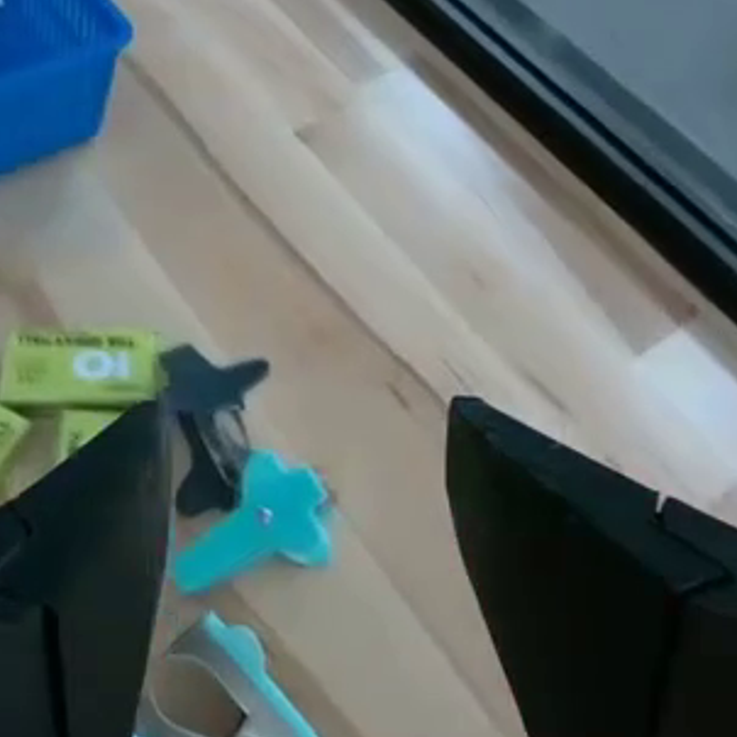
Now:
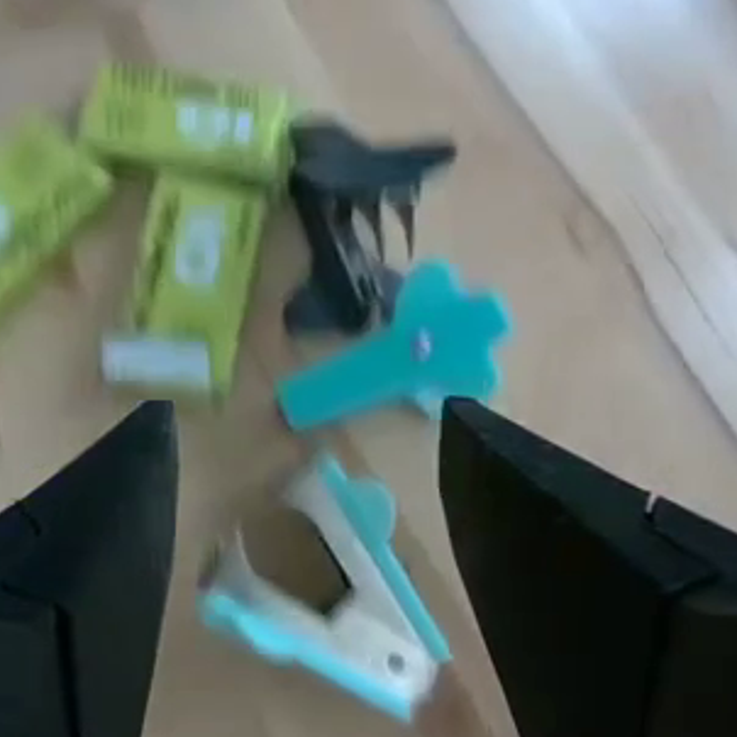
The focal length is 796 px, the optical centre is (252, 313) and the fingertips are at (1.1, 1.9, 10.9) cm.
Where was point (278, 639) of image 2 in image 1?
out of view
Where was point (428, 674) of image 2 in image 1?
out of view
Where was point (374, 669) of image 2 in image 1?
out of view
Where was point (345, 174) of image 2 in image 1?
[199, 393]
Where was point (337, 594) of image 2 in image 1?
[235, 724]
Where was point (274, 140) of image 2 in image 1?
[149, 371]
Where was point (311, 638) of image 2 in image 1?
out of view
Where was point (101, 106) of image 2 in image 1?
[13, 365]
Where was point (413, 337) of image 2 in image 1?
[258, 510]
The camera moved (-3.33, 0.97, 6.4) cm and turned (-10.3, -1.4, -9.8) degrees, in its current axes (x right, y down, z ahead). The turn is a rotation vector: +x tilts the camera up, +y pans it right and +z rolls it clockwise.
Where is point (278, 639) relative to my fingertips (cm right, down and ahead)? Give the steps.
Match in image 1: out of view, so can't triangulate
Depth by eye: about 16.1 cm
Right of the camera = (x - centre x) * depth / focal length = (278 - 252) * 16.1 / 796 = 0.5 cm
Down from the camera = (y - centre y) * depth / focal length = (639 - 313) * 16.1 / 796 = 6.6 cm
From the fingertips = (right, down, depth) - fingertips = (0.5, 6.6, 16.1) - (1.1, 1.9, 10.9) = (-0.6, 4.7, 5.2) cm
Between the fingers? no
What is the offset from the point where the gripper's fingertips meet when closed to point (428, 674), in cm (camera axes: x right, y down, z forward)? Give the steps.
Match in image 1: out of view, so can't triangulate
Depth by eye: about 17.0 cm
Right of the camera = (x - centre x) * depth / focal length = (428 - 252) * 17.0 / 796 = 3.8 cm
Down from the camera = (y - centre y) * depth / focal length = (674 - 313) * 17.0 / 796 = 7.7 cm
From the fingertips = (right, down, depth) - fingertips = (3.8, 7.7, 17.0) - (1.1, 1.9, 10.9) = (2.7, 5.8, 6.1) cm
Between the fingers? no
